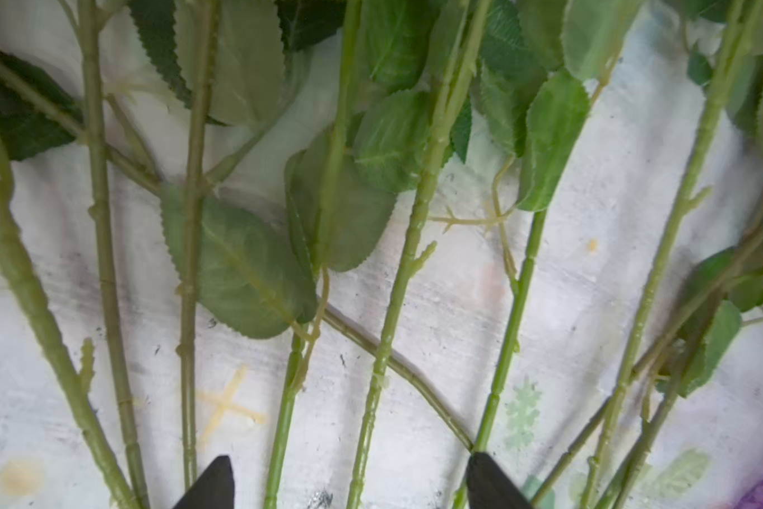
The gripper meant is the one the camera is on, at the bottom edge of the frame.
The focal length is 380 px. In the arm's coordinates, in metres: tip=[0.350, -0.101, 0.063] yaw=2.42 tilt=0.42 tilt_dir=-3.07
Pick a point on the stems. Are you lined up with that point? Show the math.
Stems: at (280, 435)
Spot straight below the gripper: (314, 378)
Error right in the picture ≈ -0.015 m
Error up in the picture ≈ -0.018 m
Picture right, in the arm's axes = (cos(yaw), sin(yaw)) = (cos(2.42), sin(2.42)) = (-0.751, 0.661)
Picture up, in the arm's axes = (-sin(yaw), cos(yaw)) = (-0.661, -0.751)
Move = error right * picture right + error up * picture up = -0.015 * (-0.751, 0.661) + (-0.018) * (-0.661, -0.751) = (0.023, 0.004) m
Target = tip + move = (0.350, -0.101) + (0.023, 0.004) = (0.373, -0.097) m
Length of the move = sqrt(0.023^2 + 0.004^2) = 0.023 m
Lined up (within 0.02 m)? 0.023 >= 0.02, so no
